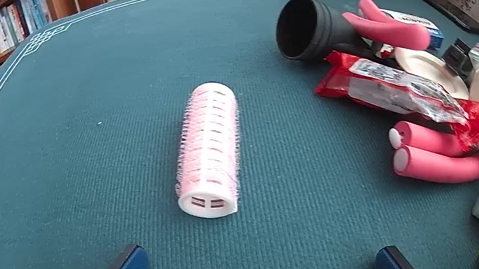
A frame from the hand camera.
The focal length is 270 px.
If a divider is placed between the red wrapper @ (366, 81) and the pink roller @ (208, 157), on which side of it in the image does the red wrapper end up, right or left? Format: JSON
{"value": "right"}
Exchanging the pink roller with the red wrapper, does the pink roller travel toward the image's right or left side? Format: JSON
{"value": "right"}
